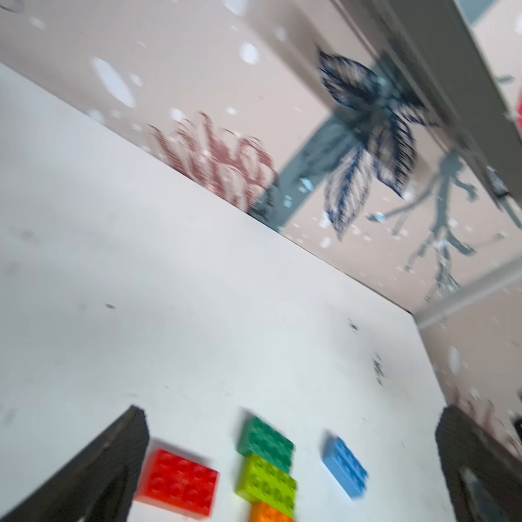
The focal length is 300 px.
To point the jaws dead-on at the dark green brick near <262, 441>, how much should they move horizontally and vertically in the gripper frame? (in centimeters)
3.1 cm left; 23.0 cm down.
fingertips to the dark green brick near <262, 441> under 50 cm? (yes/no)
Yes.
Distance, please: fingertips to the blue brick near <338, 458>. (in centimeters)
35.8 cm.
